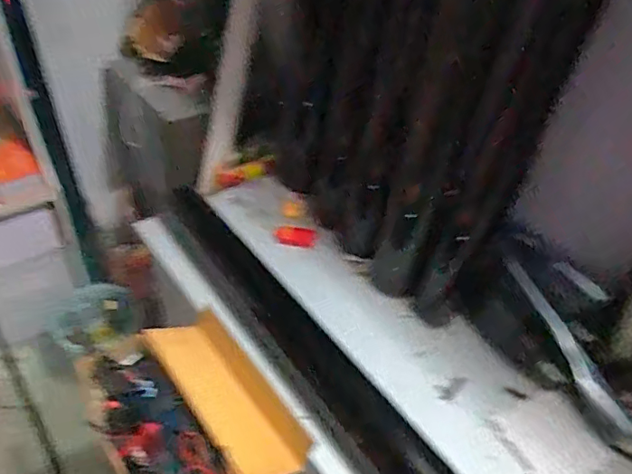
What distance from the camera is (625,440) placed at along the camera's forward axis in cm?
90.0

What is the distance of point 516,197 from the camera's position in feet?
3.26

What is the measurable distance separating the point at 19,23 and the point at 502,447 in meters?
1.46

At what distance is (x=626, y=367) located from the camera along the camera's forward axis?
932 mm

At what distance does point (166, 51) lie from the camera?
1.77 metres

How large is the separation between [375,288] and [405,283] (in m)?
0.07

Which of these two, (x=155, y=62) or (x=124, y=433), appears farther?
(x=155, y=62)

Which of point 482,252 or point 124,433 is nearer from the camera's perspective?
point 124,433

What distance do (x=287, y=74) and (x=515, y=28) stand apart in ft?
2.13

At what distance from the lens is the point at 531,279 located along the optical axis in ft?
3.34

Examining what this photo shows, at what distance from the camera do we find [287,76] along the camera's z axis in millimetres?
1331

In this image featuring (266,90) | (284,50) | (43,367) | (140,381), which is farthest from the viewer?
(43,367)

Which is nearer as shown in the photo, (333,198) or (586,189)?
(586,189)

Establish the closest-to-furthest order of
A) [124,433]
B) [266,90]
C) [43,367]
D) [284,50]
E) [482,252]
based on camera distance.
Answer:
[124,433] < [482,252] < [284,50] < [266,90] < [43,367]

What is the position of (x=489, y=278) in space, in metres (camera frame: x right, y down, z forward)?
(0.348, 0.082, 1.053)

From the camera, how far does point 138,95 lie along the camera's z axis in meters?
1.60

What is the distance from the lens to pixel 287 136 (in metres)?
1.49

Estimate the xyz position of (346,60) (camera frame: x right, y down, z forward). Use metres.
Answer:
(0.069, -0.400, 1.173)

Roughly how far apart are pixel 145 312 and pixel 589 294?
4.397ft

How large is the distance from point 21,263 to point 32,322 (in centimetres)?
33.7

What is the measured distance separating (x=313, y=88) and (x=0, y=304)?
3.639 ft

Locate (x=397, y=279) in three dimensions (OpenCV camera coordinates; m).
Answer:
(0.181, 0.096, 1.163)

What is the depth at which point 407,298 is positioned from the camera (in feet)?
3.75
